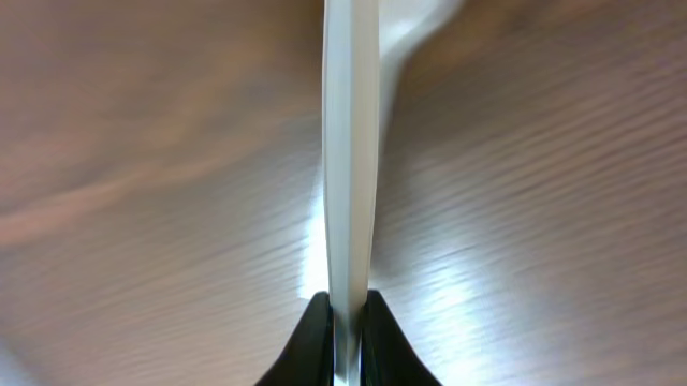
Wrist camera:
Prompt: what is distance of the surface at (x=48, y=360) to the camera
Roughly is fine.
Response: 23 cm.

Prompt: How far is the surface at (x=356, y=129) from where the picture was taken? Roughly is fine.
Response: 13 cm.

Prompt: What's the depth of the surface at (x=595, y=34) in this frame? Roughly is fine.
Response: 11 cm.

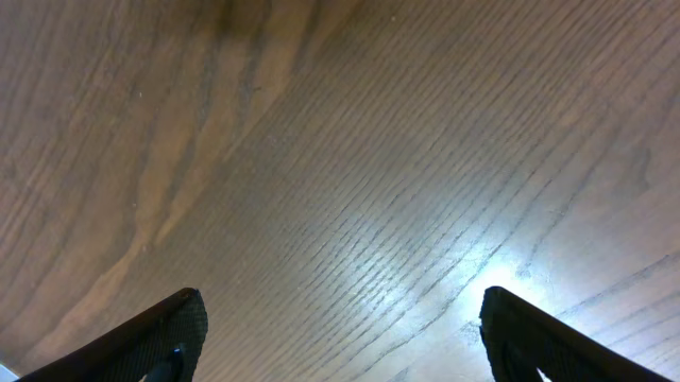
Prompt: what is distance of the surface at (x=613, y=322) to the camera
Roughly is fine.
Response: 21 cm.

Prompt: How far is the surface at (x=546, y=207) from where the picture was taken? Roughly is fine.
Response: 19 cm.

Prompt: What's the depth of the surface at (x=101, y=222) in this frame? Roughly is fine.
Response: 22 cm.

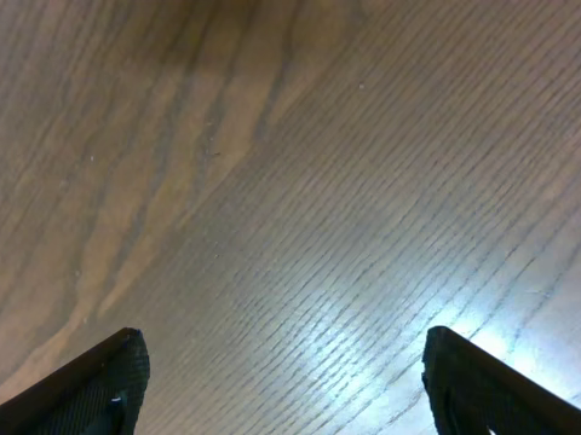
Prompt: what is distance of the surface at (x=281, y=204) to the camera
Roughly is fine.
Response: 20 cm.

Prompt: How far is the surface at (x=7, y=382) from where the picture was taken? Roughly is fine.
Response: 25 cm.

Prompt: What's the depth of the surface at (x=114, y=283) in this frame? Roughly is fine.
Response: 23 cm.

